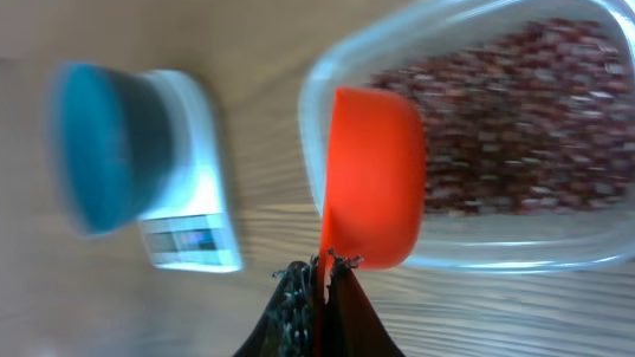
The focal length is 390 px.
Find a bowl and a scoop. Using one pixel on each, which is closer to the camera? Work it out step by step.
Bowl: pixel (483, 7), depth: about 15.8 cm
Scoop: pixel (375, 149), depth: about 11.6 cm
Comparison: 11.6 < 15.8
Answer: scoop
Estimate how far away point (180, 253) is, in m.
0.430
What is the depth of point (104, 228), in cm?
36.7
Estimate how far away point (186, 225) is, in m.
0.410
